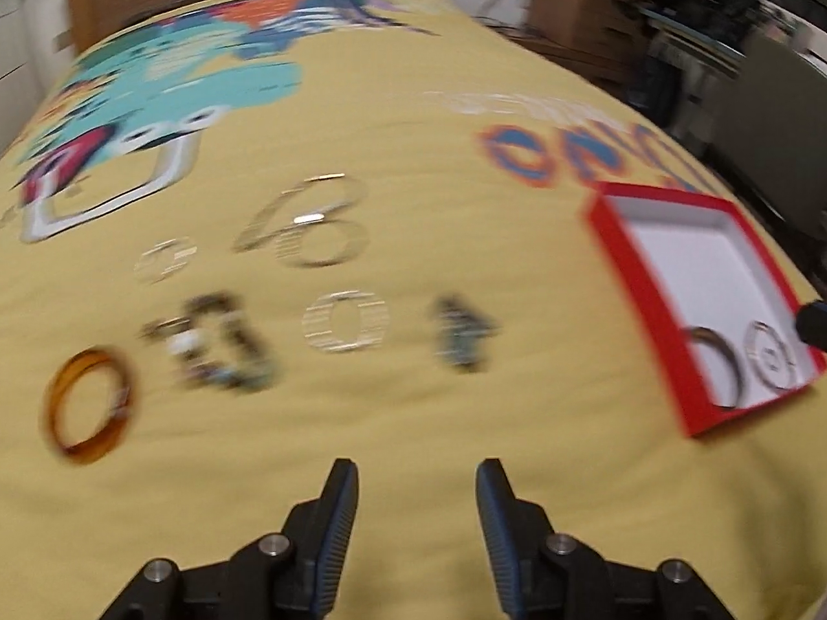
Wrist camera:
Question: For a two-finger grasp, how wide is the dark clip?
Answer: 3.2cm

